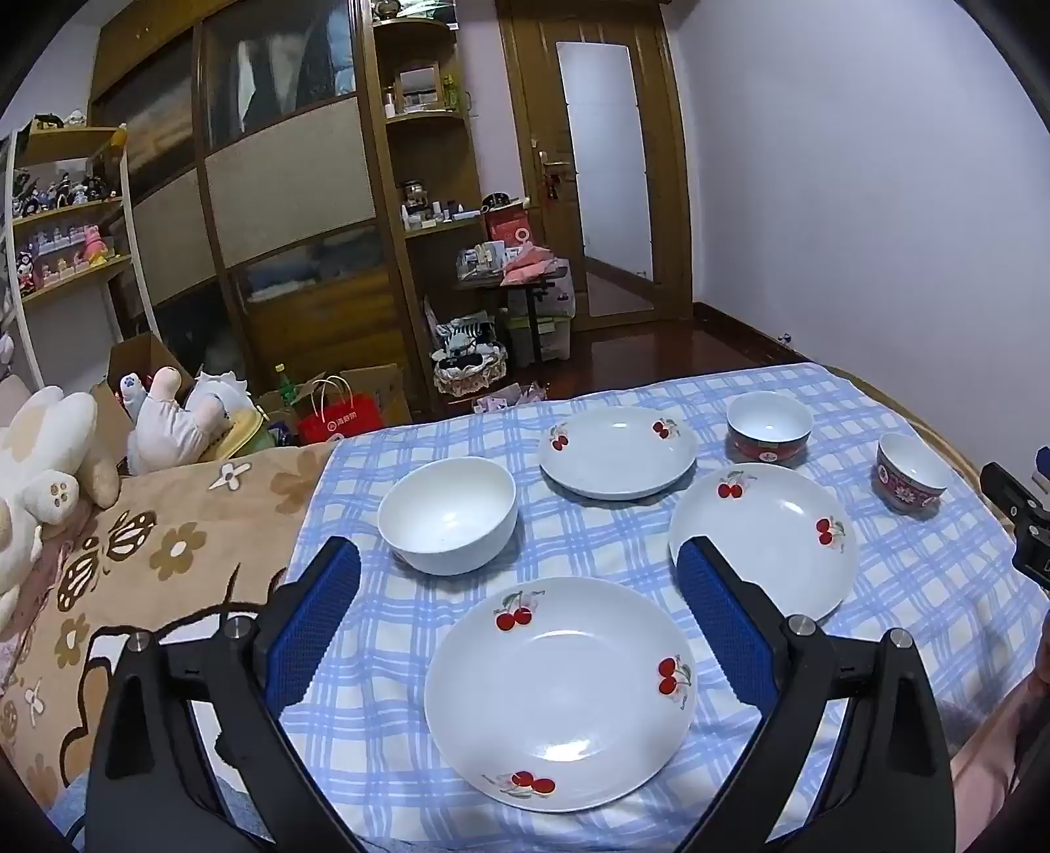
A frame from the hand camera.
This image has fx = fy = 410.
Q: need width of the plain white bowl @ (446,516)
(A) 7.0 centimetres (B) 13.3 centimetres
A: B
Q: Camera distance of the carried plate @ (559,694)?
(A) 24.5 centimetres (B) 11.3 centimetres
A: A
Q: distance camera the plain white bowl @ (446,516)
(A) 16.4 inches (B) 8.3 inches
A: A
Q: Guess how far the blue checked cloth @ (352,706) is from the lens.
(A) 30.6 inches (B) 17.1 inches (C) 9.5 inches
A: C
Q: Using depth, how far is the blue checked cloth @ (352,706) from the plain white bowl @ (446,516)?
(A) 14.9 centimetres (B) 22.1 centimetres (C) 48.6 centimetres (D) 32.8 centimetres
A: B
